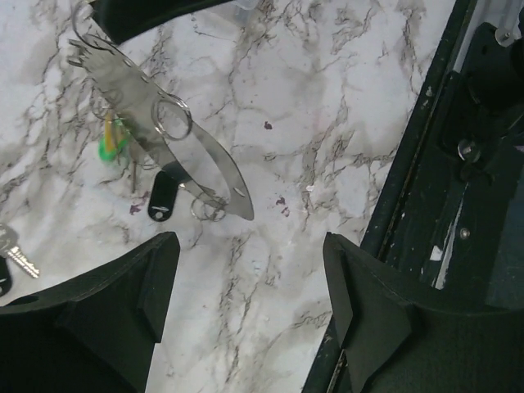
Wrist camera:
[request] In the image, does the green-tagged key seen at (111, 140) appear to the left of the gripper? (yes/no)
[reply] Yes.
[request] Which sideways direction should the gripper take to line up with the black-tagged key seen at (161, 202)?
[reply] Left.
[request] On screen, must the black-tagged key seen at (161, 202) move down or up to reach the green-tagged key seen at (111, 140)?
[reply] Up.
